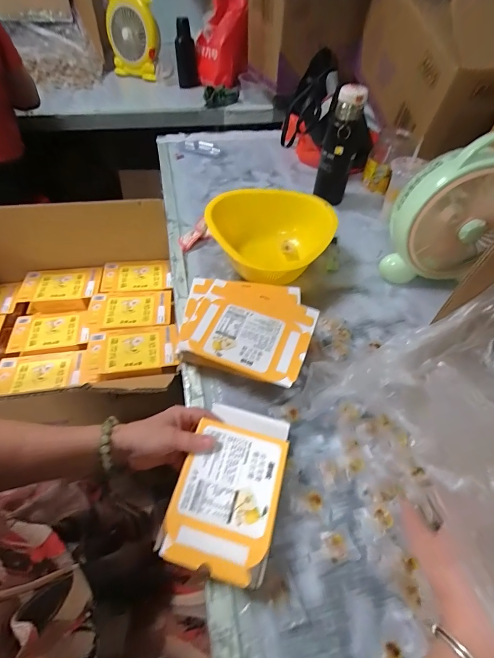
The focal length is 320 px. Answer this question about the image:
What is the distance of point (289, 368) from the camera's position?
1.376 feet

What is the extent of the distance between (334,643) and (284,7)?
1.396m

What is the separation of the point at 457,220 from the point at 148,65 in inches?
58.48

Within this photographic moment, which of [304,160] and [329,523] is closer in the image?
[329,523]

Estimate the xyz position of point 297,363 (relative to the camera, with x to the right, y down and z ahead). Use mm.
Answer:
(68, 46, 427)

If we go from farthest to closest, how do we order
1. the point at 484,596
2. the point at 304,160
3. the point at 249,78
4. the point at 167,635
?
the point at 249,78
the point at 304,160
the point at 167,635
the point at 484,596

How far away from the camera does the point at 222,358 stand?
16.99 inches

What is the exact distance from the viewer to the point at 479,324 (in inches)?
13.78

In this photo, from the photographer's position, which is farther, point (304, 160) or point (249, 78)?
point (249, 78)

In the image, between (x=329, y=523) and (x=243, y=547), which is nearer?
(x=243, y=547)

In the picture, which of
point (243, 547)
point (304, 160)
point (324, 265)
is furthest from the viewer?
point (304, 160)

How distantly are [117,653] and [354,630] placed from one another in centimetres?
23.7

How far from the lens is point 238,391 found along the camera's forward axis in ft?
1.506

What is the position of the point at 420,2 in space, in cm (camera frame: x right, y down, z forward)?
(44.6, -83.8, 81.4)

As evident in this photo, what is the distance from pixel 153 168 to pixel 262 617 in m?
1.685

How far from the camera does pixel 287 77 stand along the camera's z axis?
3.564 ft

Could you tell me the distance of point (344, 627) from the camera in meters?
0.306

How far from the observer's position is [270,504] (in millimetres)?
326

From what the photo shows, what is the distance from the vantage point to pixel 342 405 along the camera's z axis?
0.438 metres

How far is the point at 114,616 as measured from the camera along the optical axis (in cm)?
33.7

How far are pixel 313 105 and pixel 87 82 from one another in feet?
3.304

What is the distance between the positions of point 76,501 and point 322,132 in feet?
2.842

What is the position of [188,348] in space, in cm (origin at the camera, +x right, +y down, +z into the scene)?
(-8.1, 2.7, 44.0)
